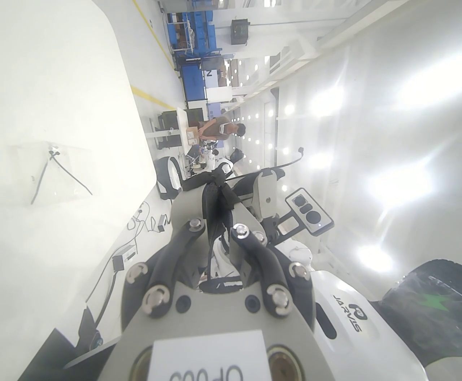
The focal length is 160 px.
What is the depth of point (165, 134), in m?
2.25
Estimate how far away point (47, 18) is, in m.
0.31
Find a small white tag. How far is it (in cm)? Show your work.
Location: (236, 356)
Edge pixels: (152, 355), (266, 355)
Apparent size = 266 - 152 = 114 px
Physical size ~ 3.5 cm
Distance from the camera = focal length * physical size / apparent size = 160 * 3.5 / 114 = 4.9 cm
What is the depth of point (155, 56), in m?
3.47
